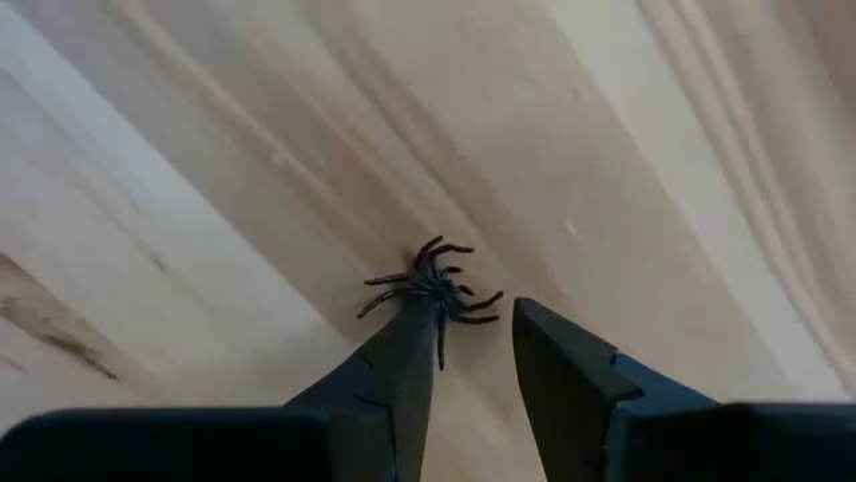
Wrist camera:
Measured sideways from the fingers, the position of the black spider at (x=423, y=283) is 1.4 centimeters left.
